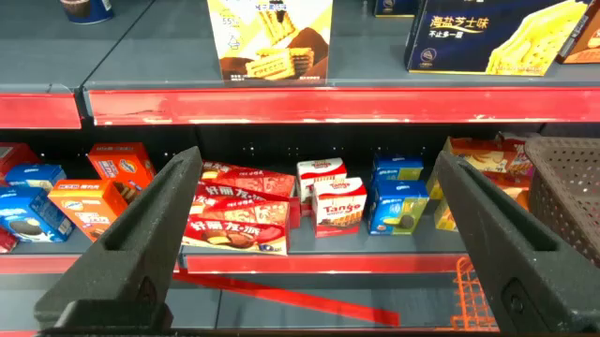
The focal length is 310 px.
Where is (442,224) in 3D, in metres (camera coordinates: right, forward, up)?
(0.285, 0.592, -0.114)

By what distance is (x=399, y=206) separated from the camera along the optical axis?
534 millimetres

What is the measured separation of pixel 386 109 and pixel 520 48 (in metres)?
0.167

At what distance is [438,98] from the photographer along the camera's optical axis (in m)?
0.363

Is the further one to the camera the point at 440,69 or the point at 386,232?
the point at 386,232

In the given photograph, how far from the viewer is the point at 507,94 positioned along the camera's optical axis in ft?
1.196

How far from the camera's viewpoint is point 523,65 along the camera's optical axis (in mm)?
360

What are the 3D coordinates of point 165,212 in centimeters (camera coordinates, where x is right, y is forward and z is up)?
(-3.9, 9.0, -1.4)

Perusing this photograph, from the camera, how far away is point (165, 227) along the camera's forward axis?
0.090m

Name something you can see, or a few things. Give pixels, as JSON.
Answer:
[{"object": "brown lattice basket", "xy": [567, 187]}]

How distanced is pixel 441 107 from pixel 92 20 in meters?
0.487

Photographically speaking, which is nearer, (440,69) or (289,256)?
(440,69)

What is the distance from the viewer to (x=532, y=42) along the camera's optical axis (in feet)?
1.131

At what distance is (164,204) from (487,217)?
0.317 ft

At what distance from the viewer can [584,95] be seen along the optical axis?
36.3 centimetres

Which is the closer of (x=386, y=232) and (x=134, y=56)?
(x=134, y=56)

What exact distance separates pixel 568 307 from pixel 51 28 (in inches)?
22.44

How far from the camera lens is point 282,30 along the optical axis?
0.302 metres
